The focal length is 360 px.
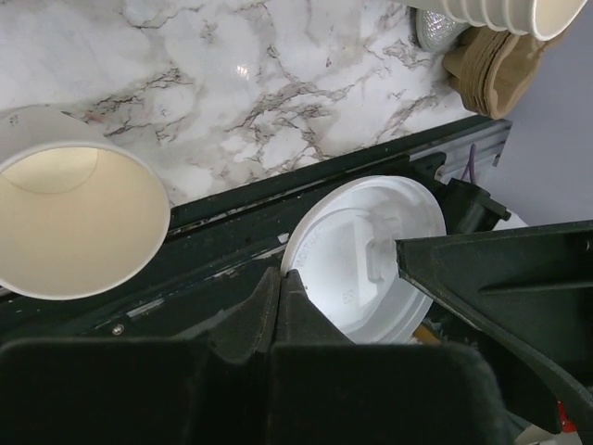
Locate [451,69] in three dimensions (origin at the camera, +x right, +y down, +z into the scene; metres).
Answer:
(0.198, -0.205, 0.467)

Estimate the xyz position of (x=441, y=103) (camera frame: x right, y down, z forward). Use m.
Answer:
(0.206, -0.178, 0.521)

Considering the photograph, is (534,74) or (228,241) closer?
(228,241)

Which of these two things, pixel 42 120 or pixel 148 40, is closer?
pixel 42 120

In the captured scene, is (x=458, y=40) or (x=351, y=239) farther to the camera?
(x=458, y=40)

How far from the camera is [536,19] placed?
0.227 metres

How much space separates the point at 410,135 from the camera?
51.4 cm

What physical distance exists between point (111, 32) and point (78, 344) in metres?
0.270

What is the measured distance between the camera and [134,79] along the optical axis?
26.2cm

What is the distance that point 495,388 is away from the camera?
3.2 centimetres

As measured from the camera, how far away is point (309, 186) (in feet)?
1.437

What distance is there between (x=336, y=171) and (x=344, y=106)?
8.1 centimetres

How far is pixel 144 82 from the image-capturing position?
0.267m

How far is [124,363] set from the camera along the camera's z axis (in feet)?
0.106

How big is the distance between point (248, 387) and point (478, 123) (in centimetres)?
68.5

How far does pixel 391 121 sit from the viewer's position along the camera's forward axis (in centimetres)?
47.1

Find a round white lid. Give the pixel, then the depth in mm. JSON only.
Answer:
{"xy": [366, 254], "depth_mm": 175}

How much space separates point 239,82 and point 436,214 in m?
0.217
